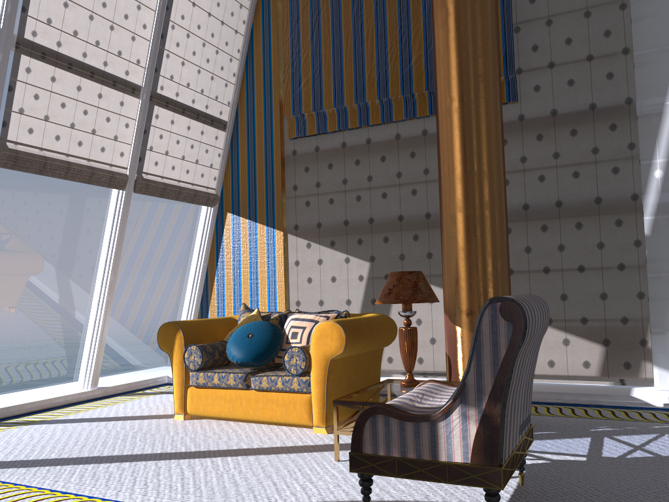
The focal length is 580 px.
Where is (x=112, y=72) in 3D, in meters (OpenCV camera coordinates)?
(-2.27, -1.78, 5.61)

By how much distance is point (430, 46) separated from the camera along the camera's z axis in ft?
20.0

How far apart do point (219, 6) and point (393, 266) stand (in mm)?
3623

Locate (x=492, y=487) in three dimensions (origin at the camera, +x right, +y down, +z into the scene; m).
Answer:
(0.57, 0.91, 2.28)

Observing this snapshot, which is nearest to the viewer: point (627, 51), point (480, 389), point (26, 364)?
point (480, 389)

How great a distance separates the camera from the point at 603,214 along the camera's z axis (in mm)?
5439

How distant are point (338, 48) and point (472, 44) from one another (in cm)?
267

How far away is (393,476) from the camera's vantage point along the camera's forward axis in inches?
96.8

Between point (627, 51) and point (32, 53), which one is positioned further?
point (627, 51)

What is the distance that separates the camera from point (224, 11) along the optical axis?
6799mm

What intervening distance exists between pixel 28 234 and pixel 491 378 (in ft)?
91.9

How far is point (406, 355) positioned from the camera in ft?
12.9

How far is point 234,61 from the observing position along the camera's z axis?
7.12 metres

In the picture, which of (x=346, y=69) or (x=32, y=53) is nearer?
(x=32, y=53)

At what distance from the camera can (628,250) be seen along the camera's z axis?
17.5 feet

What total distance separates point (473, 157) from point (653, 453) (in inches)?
87.4

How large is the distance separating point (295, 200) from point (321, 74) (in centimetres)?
148

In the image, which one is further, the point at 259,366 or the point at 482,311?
the point at 259,366

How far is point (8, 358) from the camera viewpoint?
25382 mm

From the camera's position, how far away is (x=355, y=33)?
648 centimetres

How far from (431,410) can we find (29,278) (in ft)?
90.7

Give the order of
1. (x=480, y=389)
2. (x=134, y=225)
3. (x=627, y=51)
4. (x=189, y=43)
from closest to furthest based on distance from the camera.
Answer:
(x=480, y=389)
(x=627, y=51)
(x=189, y=43)
(x=134, y=225)

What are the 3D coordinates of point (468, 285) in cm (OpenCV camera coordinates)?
(87, 21, 414)
